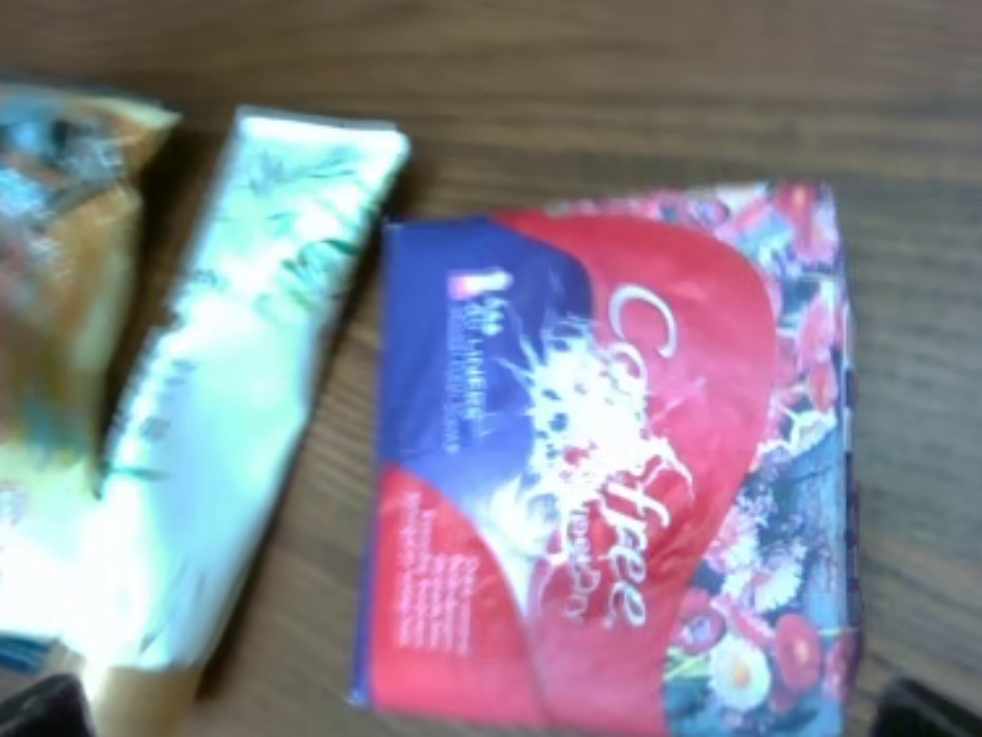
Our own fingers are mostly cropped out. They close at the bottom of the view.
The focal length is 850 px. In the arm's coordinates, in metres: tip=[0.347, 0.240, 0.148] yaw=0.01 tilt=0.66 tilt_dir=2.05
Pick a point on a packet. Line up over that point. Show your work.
Packet: pixel (607, 591)
Going straight down, the gripper lands at: (628, 632)
Offset right in the image ≈ -0.005 m
Offset up in the image ≈ 0.009 m
Image right, in the arm's axes = (cos(yaw), sin(yaw)) = (cos(0.01), sin(0.01)) = (1.000, 0.010)
Image up, in the arm's axes = (-sin(yaw), cos(yaw)) = (-0.010, 1.000)
Move = offset right × image right + offset up × image up = -0.005 × (1.000, 0.010) + 0.009 × (-0.010, 1.000) = (-0.005, 0.009) m
Goal = tip + move = (0.347, 0.240) + (-0.005, 0.009) = (0.342, 0.249) m
Distance to move = √((-0.005)² + 0.009²) = 0.010 m
Lined up to begin with (within 0.02 m)? 0.010 < 0.02, so yes
